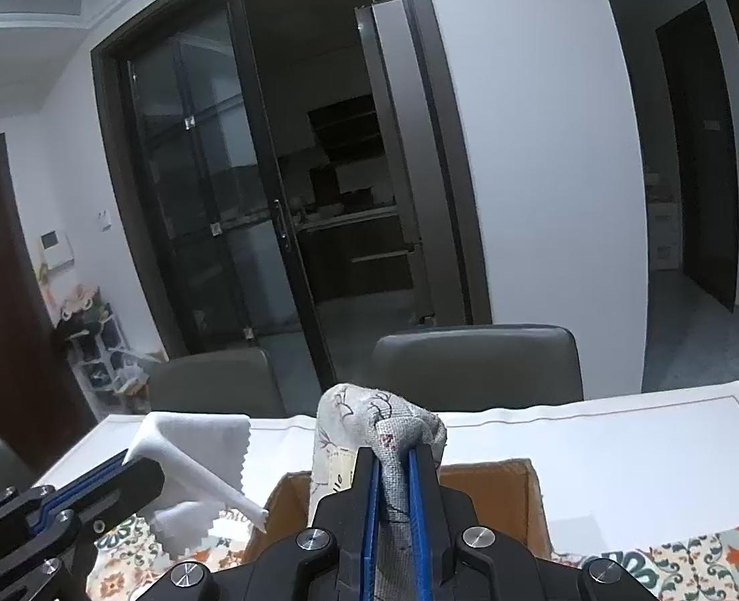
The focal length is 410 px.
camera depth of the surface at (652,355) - 73.1 inches
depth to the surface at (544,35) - 41.0 inches
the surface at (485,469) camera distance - 12.6 inches
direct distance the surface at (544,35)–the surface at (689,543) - 53.8 inches
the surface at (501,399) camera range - 25.5 inches
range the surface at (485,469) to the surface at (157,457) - 10.5 inches
